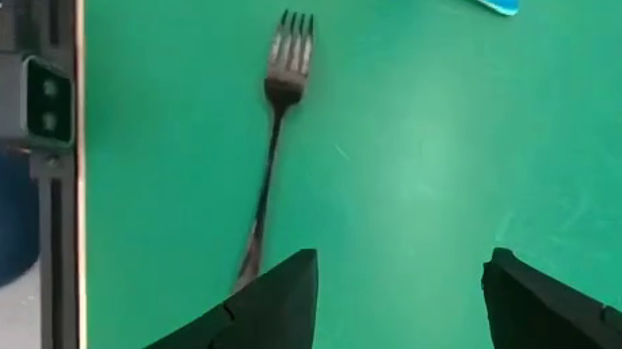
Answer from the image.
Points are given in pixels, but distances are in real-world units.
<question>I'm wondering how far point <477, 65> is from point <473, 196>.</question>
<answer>9 centimetres.</answer>
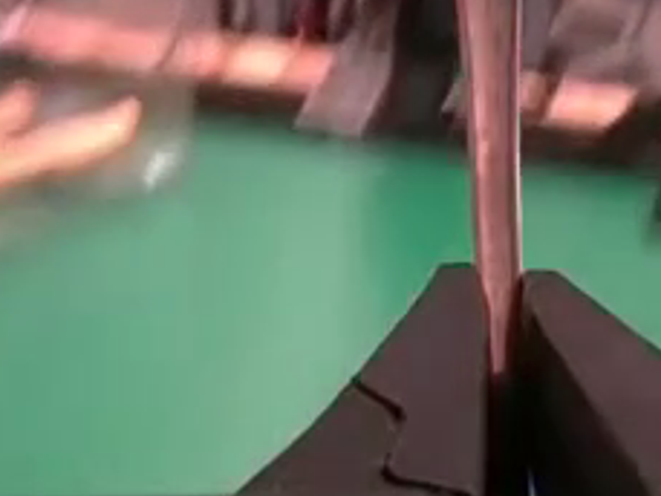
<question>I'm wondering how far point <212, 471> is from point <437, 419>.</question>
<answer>34 centimetres.</answer>
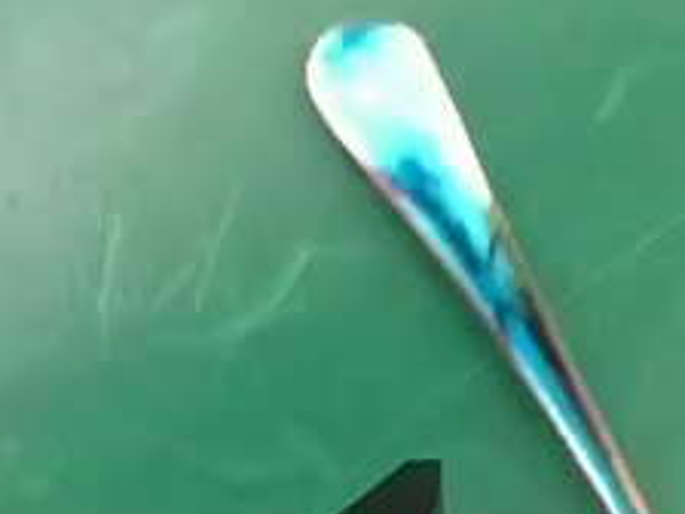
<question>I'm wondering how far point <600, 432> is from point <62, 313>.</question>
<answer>9 centimetres.</answer>
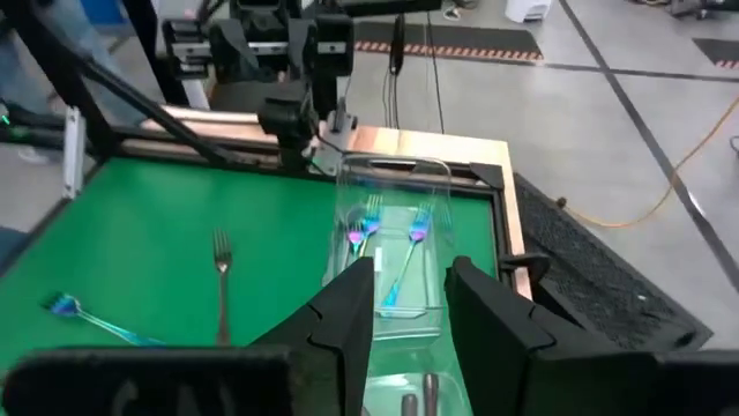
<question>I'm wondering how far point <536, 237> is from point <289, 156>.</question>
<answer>66 centimetres.</answer>
